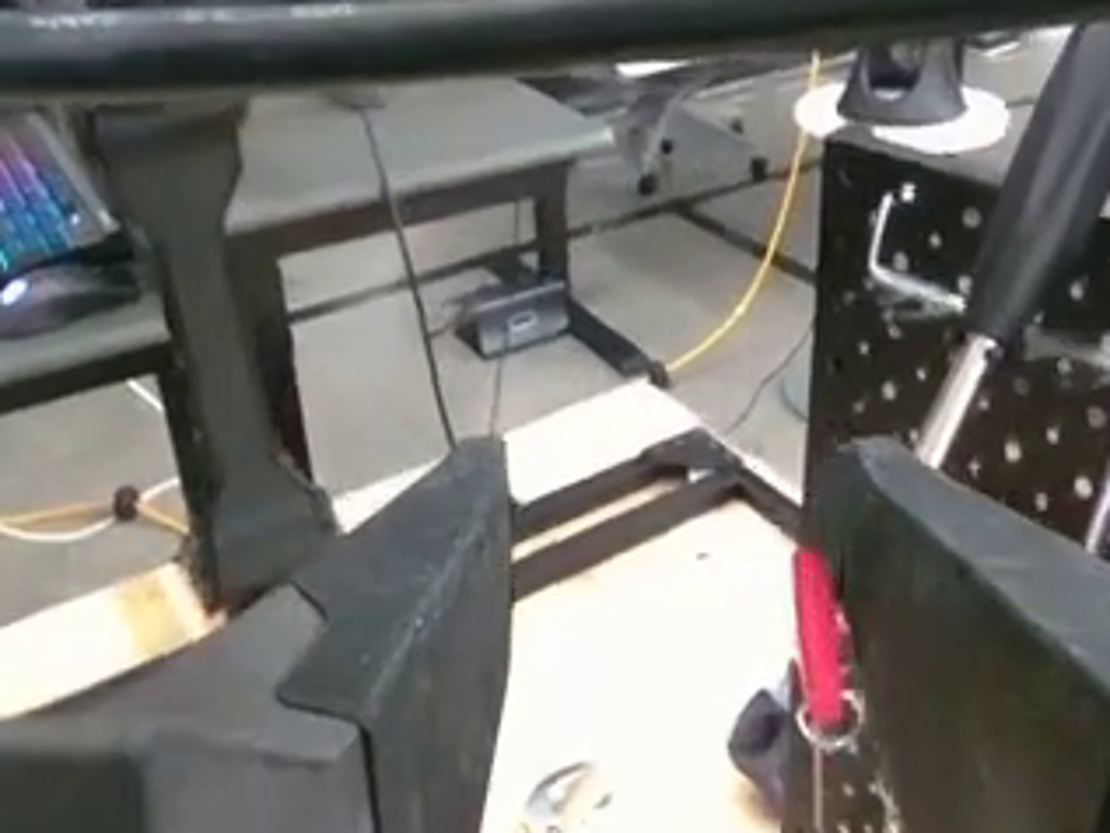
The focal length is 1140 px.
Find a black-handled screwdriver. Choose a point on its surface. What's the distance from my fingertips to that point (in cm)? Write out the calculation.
Where the fingertips would meet: at (689, 481), depth ≈ 10.9 cm
Black-handled screwdriver: at (1104, 82), depth ≈ 30.6 cm
Forward = object depth − fingertip depth = 30.6 − 10.9 = 19.7 cm
Right of the fingertips ≈ 13.1 cm
Down from the fingertips ≈ -7.4 cm
Distance = √(forward² + right² + down²) = √(19.7² + 13.1² + (-7.4)²) = 24.8 cm
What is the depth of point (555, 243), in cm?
288.3
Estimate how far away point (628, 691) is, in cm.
73.4
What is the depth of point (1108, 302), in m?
0.331
